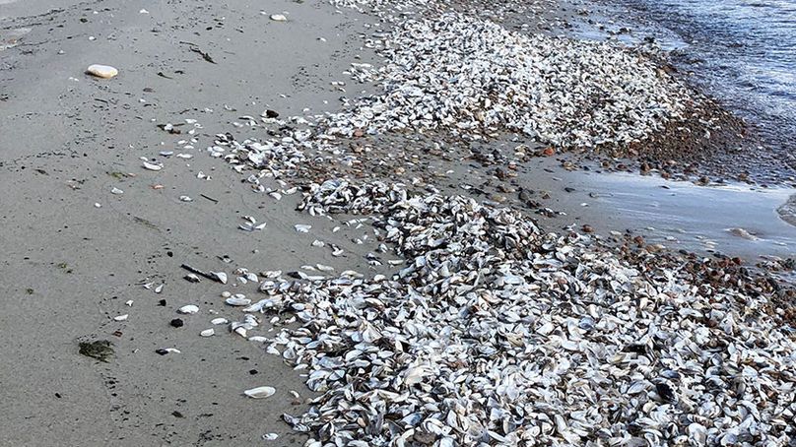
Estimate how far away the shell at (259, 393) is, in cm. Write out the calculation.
Endpoints: (243, 393), (276, 390)
True size ≈ 17.2 cm
Size in the image = √((276 - 243)² + (393 - 390)²) = 33 px
Focal length ≈ 790 px
Depth = focal length · true size / size in the image = 790 · 17.2 / 33 = 411.8 cm
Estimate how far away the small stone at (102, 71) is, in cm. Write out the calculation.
Endpoints: (86, 69), (118, 73)
True size ≈ 32.1 cm
Size in the image = √((118 - 86)² + (73 - 69)²) = 32 px
Depth = focal length · true size / size in the image = 790 · 32.1 / 32 = 792.5 cm
